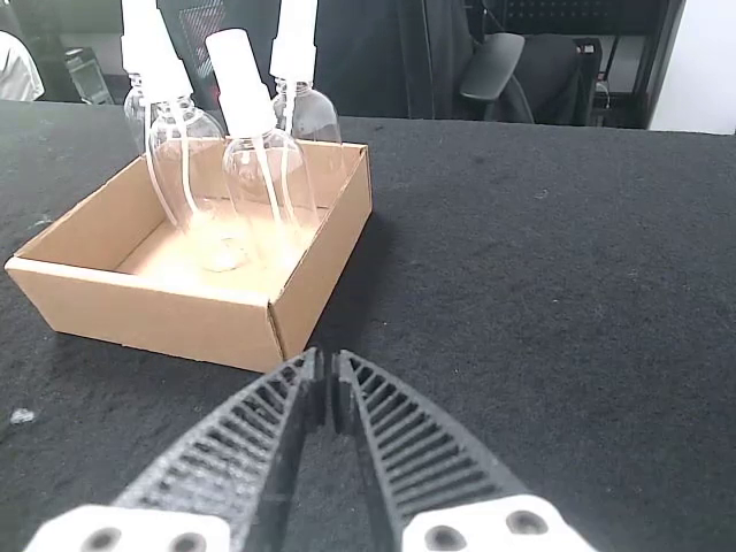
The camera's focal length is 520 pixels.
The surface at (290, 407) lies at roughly 11.0 cm from the camera.
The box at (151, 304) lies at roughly 25.1 cm from the camera.
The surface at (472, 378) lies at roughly 24.3 cm from the camera.
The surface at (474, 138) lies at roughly 39.9 cm from the camera.
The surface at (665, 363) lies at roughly 23.6 cm from the camera.
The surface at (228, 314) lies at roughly 23.7 cm from the camera.
